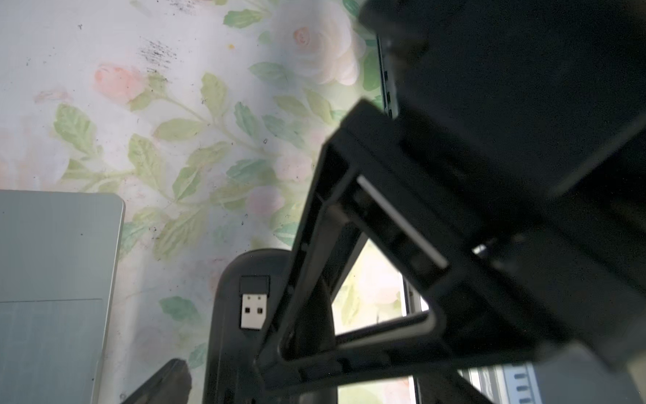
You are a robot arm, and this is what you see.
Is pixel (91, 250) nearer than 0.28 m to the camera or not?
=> Yep
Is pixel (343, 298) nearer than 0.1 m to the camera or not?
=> Nope
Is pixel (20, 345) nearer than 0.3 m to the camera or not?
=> Yep
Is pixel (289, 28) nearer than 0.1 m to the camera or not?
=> Nope
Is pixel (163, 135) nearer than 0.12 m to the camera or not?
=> Nope
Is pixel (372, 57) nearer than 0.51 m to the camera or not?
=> Yep
